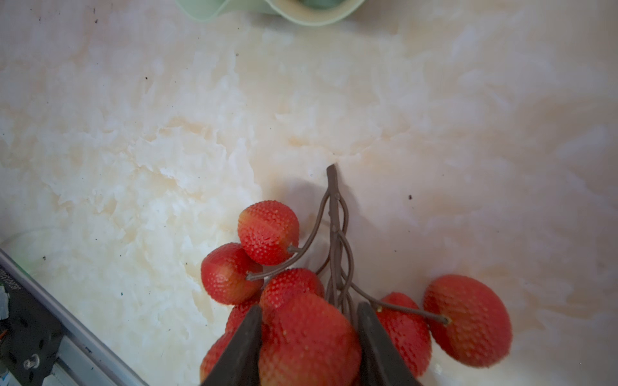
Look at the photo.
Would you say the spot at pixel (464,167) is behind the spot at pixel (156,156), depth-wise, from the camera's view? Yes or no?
no

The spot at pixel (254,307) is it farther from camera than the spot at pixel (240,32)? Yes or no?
no

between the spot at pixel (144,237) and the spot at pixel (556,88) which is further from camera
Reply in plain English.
Between the spot at pixel (144,237) and the spot at pixel (556,88), the greater distance from the camera belongs to the spot at pixel (144,237).

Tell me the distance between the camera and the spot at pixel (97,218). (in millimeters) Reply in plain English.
The spot at pixel (97,218) appears at a camera distance of 217 mm.

